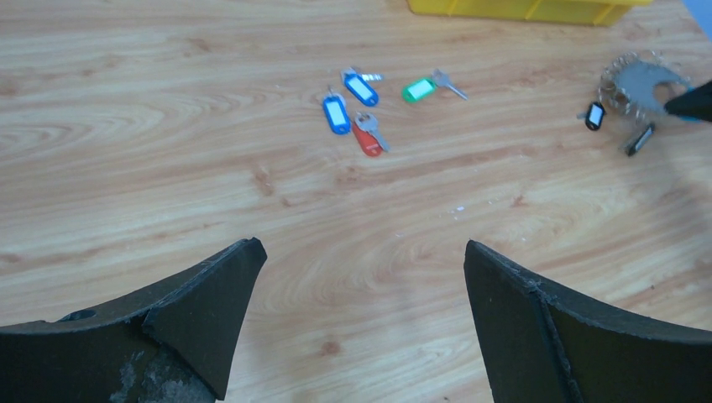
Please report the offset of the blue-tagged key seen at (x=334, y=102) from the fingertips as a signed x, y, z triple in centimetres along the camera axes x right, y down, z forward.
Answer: [-3.0, -13.1, 25.5]
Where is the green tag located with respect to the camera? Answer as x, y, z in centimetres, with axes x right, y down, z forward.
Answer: [7.4, -14.2, 44.0]
